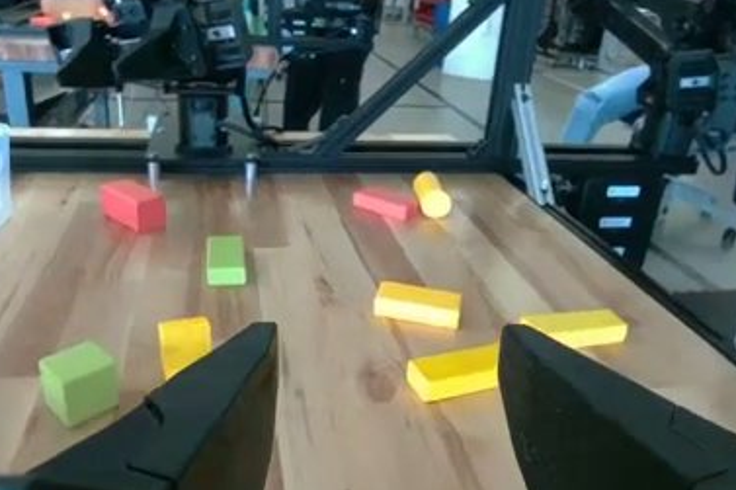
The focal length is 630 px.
Nudging the green cube at pixel 75,369 sideways with fingers on its right side in the camera's view: toward the gripper or away from the gripper?

Away from the gripper

Dragging the mouse pointer from the green block at pixel 227,256 to the green cube at pixel 75,369 in this image, which way would it move, right or left?

Left

Would the green block at pixel 227,256 need a longer hook than the green cube at pixel 75,369 to pull it in to the camera?

Yes

Does the green block at pixel 227,256 fall inside the right half of the frame?

No

